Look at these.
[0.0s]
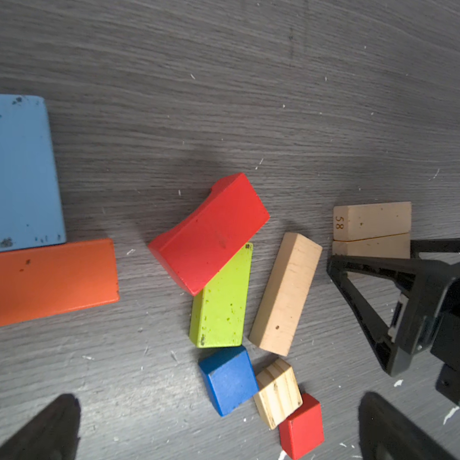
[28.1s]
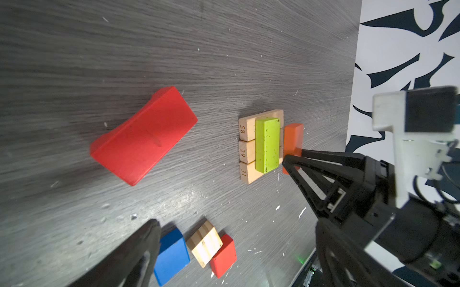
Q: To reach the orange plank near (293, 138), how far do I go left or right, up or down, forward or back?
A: 7.0 cm right, 0.1 cm up, 10.5 cm forward
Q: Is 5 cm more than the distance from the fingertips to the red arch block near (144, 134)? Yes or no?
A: no
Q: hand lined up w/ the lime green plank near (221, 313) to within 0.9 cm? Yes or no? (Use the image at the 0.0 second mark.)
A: no
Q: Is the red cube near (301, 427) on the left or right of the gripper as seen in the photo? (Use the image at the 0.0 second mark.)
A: right
